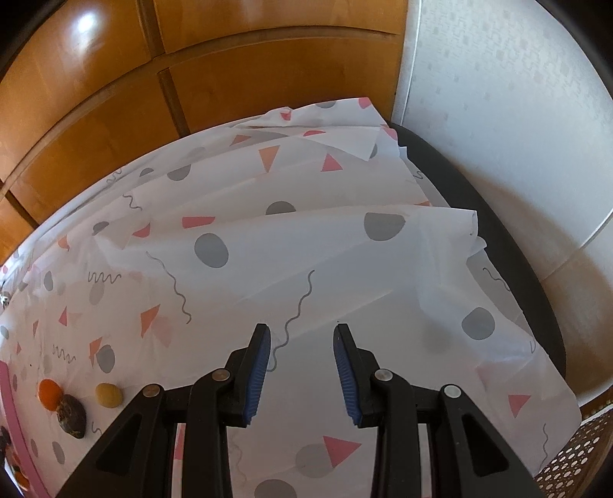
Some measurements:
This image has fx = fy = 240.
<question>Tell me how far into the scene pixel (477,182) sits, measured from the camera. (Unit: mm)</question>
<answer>About 274 mm</answer>
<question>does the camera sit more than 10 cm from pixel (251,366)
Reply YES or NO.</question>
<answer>NO</answer>
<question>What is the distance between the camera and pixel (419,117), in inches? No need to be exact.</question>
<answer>About 13 in</answer>
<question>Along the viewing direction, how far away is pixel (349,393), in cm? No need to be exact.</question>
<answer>About 8 cm</answer>
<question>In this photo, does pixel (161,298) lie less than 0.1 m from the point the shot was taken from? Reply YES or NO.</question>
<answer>NO</answer>
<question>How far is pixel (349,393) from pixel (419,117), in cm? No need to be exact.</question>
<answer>About 46 cm</answer>
